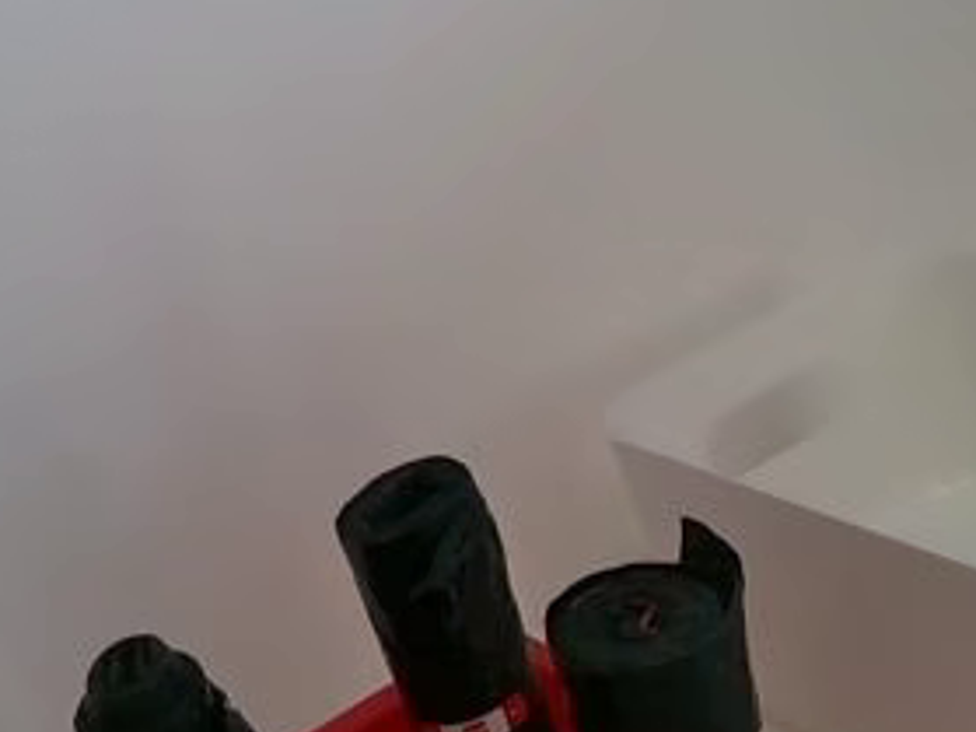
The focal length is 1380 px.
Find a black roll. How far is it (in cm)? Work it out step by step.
Pixel: (418, 534)
Edge pixels: (415, 720), (530, 676)
Span in pixels = √((530 - 415)² + (720 - 676)²) = 123 px
Physical span ≈ 3.7 cm
Distance = focal length × physical span / span in pixels = 1380 × 3.7 / 123 = 41.5 cm
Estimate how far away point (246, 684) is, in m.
0.56
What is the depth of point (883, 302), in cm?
59.9
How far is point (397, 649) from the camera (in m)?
0.41
